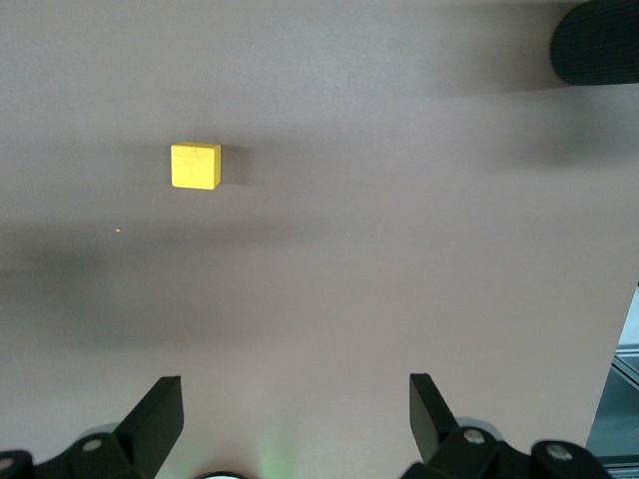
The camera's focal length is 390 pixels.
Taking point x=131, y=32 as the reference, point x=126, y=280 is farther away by 99 mm.
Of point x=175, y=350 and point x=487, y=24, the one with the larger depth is point x=175, y=350.
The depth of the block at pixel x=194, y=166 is 445 mm.
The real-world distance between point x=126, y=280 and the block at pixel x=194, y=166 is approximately 214 mm.
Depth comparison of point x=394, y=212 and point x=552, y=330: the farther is point x=552, y=330.
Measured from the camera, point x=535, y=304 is 601 mm away.
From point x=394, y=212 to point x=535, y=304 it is 280 mm.
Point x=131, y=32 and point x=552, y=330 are 730 mm apart.
